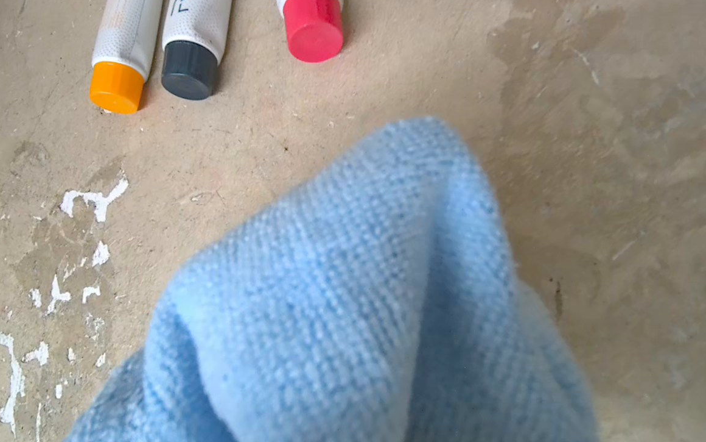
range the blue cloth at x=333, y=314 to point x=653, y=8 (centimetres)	17.7
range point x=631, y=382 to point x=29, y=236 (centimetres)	34.8
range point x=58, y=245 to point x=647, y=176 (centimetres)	32.4
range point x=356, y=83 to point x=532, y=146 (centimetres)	8.4
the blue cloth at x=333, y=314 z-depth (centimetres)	7.0
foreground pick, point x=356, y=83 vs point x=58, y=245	point x=356, y=83
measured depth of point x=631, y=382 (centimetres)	15.4
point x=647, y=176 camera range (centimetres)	16.0
